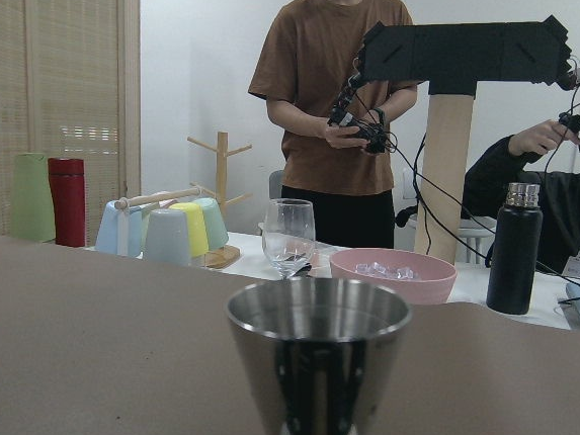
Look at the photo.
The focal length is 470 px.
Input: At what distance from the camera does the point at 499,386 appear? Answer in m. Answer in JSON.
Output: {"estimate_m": 0.364}
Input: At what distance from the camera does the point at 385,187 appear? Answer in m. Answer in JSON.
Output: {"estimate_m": 1.538}
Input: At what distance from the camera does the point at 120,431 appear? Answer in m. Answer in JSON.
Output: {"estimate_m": 0.284}
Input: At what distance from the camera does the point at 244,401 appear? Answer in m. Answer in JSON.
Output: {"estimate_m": 0.326}
